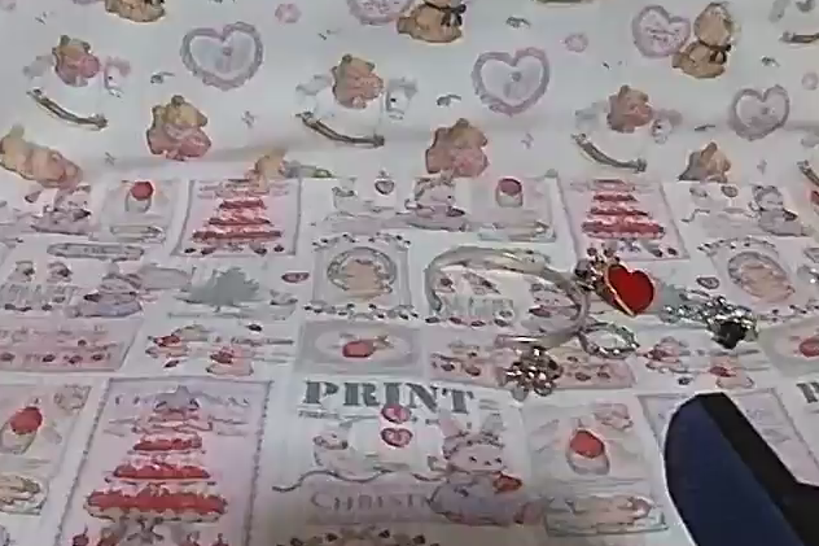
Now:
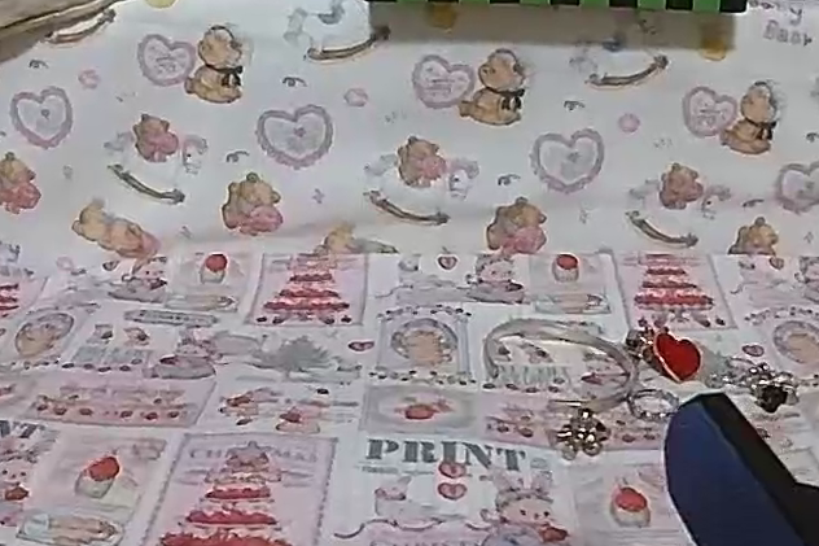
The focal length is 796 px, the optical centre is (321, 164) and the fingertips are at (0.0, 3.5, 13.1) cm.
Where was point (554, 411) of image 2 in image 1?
[502, 347]
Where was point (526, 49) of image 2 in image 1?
out of view
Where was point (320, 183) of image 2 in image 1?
[250, 105]
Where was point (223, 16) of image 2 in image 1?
out of view
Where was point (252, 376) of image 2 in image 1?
[180, 313]
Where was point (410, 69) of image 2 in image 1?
out of view
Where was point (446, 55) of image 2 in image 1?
out of view
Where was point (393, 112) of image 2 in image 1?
[326, 28]
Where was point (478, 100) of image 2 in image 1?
[417, 16]
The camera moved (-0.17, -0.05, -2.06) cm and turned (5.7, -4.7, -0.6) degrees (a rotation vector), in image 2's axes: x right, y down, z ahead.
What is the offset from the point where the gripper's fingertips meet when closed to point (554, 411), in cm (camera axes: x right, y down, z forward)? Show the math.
Match in image 1: (502, 347)
Lens distortion: too large to triangulate
Depth ~ 28.2 cm
Right of the camera ~ 8.8 cm
Down from the camera ~ 9.3 cm
From the fingertips = (right, down, depth) - fingertips = (8.8, 9.3, 28.2) - (0.0, 3.5, 13.1) = (8.8, 5.8, 15.1) cm
Would closing now pinch that exact spot? no
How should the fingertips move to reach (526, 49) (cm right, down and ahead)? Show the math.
Match in image 1: out of view, so can't triangulate
Depth ~ 36.0 cm
Right of the camera ~ 9.6 cm
Down from the camera ~ -5.3 cm
From the fingertips = (right, down, depth) - fingertips = (9.6, -5.3, 36.0) - (0.0, 3.5, 13.1) = (9.6, -8.8, 22.9) cm
Would closing now pinch that exact spot? no
